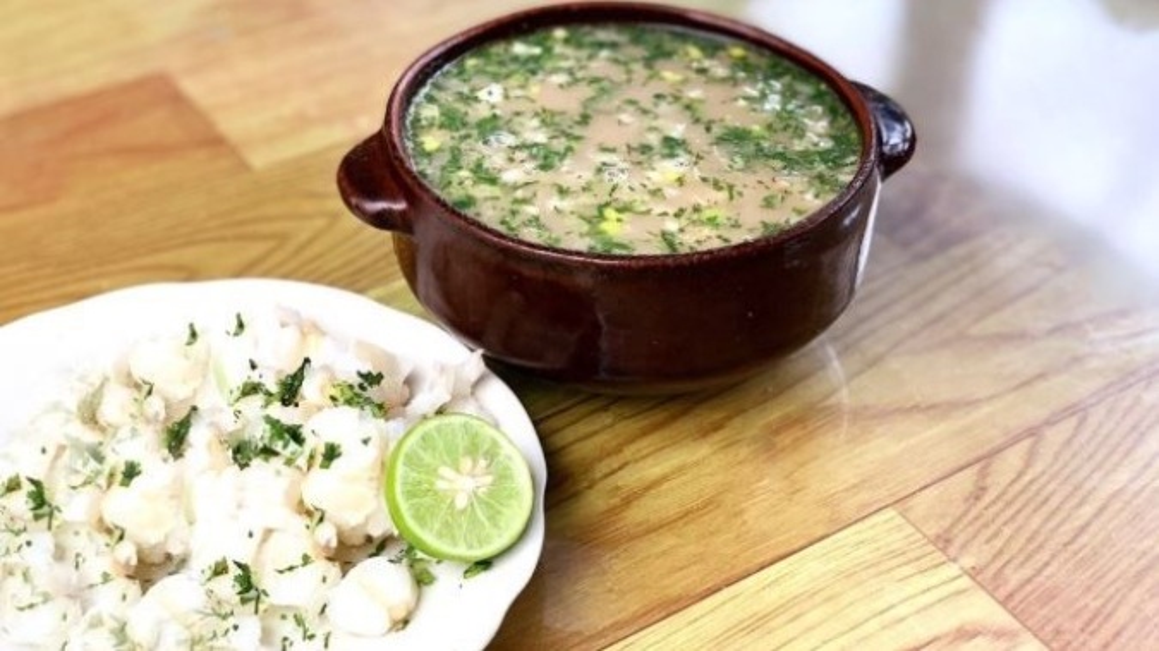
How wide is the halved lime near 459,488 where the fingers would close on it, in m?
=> Around 0.045 m
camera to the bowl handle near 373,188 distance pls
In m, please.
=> Around 0.706 m
